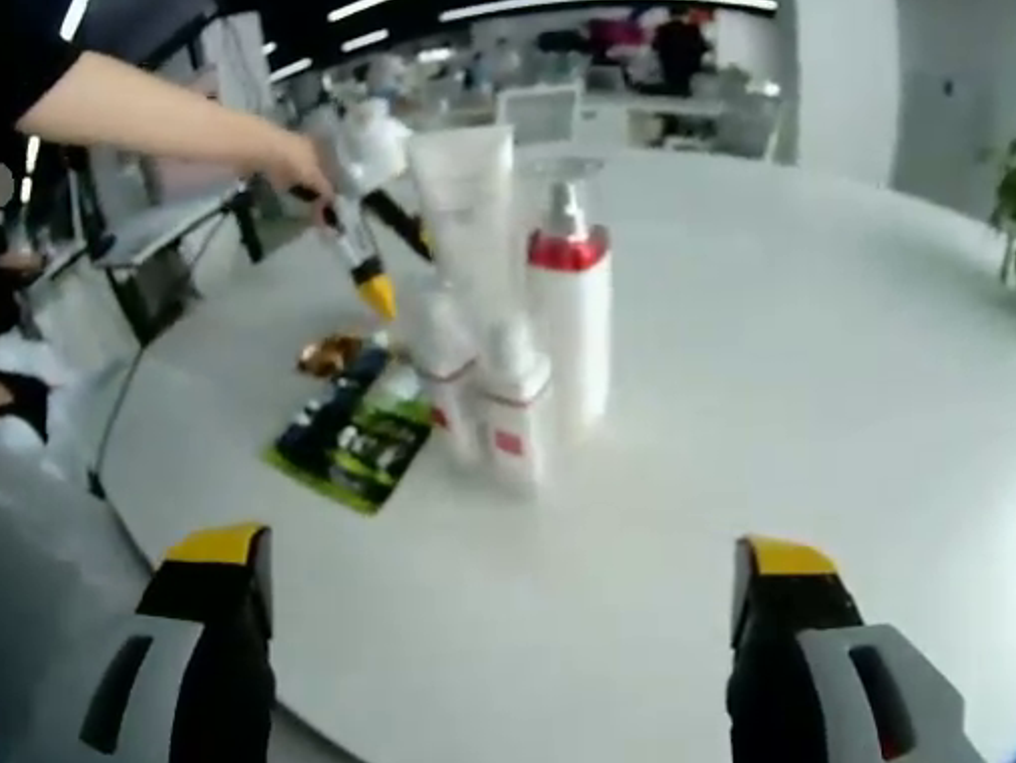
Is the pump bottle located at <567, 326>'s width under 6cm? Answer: Yes
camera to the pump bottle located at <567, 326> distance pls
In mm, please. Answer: 217
